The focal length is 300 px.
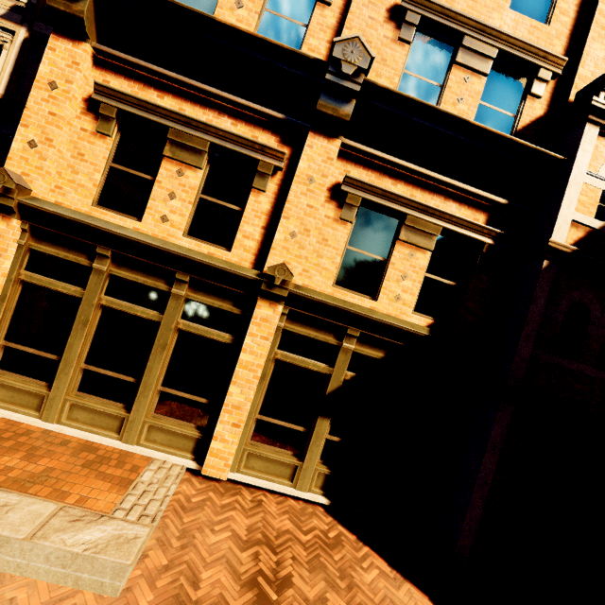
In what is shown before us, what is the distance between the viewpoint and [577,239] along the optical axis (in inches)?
237

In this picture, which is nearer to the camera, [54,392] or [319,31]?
[54,392]

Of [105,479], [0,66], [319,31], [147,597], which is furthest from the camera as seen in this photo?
[0,66]

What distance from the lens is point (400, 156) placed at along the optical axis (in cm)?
645

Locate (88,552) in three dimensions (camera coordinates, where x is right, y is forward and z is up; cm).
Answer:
(-256, 361, -299)

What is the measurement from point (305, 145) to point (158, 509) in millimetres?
6773

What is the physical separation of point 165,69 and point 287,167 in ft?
10.1

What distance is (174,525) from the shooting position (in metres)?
4.57

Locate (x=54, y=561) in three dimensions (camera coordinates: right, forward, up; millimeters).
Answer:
(-2780, 3389, -2896)

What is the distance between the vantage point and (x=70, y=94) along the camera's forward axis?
5.58 m

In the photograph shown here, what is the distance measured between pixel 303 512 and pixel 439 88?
9.22m

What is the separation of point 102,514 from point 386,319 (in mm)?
5377

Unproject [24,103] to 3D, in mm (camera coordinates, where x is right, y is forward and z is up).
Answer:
(-8693, 9445, 6213)

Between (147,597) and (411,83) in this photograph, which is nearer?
(147,597)

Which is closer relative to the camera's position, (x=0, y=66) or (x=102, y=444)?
(x=102, y=444)

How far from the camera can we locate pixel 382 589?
463 cm

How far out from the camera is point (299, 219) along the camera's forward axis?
5965 millimetres

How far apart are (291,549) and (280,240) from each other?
5284 mm

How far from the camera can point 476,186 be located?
260 inches

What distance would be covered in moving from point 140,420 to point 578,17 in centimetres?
1269

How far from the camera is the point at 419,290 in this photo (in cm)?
655

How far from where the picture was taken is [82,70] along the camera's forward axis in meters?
5.65

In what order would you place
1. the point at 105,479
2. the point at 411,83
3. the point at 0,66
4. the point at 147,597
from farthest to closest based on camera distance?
the point at 0,66, the point at 411,83, the point at 105,479, the point at 147,597
